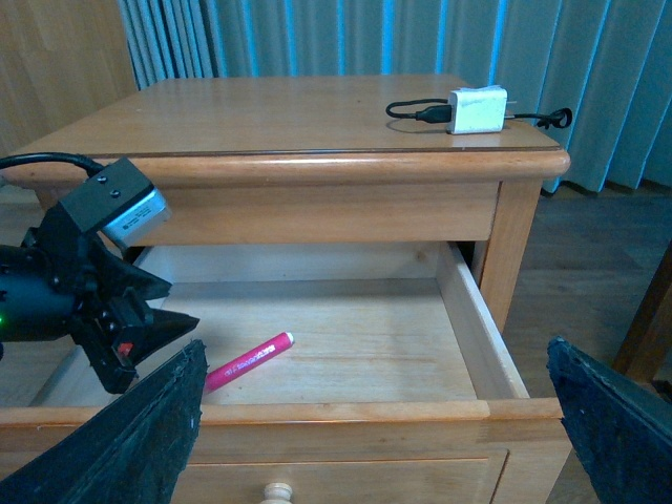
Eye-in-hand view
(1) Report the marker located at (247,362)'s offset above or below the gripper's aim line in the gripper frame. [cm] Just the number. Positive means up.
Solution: -22.4
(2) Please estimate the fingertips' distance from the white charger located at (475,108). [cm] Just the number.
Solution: 34.1
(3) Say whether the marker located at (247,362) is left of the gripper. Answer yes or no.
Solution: yes
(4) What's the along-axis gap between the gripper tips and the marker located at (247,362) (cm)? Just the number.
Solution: 22.5
